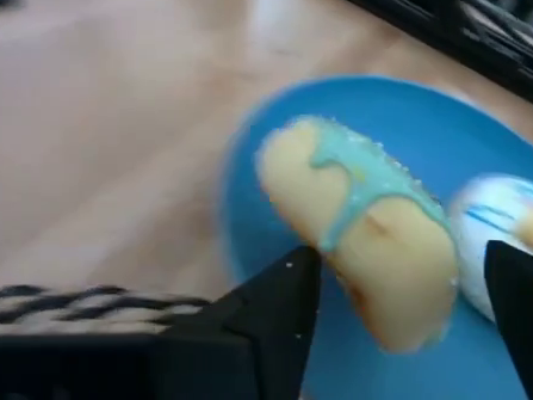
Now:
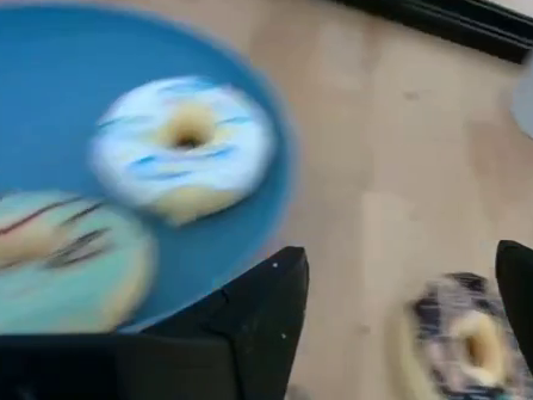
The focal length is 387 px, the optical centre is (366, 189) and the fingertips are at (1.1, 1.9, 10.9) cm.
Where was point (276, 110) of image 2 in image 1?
out of view
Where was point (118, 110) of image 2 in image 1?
[483, 197]
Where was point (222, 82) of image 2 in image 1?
out of view
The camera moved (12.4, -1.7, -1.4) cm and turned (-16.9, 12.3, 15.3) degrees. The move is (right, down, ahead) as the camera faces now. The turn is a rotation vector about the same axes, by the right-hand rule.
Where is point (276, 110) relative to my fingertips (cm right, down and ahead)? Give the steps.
Same point in image 1: out of view, so can't triangulate
Estimated depth: about 21.1 cm
Right of the camera = (x - centre x) * depth / focal length = (276 - 366) * 21.1 / 387 = -4.9 cm
Down from the camera = (y - centre y) * depth / focal length = (110 - 189) * 21.1 / 387 = -4.3 cm
Offset = (right, down, depth) - fingertips = (-4.9, -4.3, 21.1) - (1.1, 1.9, 10.9) = (-6.0, -6.2, 10.2) cm
Between the fingers? no
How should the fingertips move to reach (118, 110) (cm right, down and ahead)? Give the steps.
Same point in image 1: (483, 197)
Lens distortion: small
With the camera's turn undone = (483, 197) rotated by (16.9, -12.3, -15.3) degrees = (383, 62)
Shift in x = 383 - 118 = 265 px
Pixels from centre = 383 - 366 = 17 px
Depth = (focal length * move right - pixels from centre * move ahead) / shift = (387 * 12.4 - 17 * (-1.4)) / 265 = (4798.8 - (-23.8)) / 265 = 4822.6 / 265 = 18.2 cm
Right of the camera: about -11.8 cm
Down from the camera: about -3.8 cm
Offset = (right, down, depth) - fingertips = (-11.8, -3.8, 18.2) - (1.1, 1.9, 10.9) = (-12.9, -5.7, 7.3) cm
Between the fingers? no
